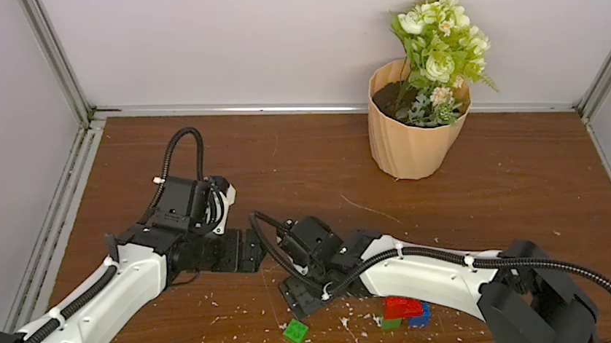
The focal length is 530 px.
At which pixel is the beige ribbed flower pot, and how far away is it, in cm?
(403, 151), 100.3 cm
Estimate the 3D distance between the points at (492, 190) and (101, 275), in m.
0.806
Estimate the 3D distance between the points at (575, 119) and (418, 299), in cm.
84.8
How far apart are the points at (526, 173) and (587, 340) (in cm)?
64.3
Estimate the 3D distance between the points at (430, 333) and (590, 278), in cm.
46.4
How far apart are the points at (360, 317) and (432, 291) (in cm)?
35.5
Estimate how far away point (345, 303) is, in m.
0.933
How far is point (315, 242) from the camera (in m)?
0.736
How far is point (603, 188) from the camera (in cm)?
112.6
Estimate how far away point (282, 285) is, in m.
0.847
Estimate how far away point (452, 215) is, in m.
1.046
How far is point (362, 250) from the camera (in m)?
0.669
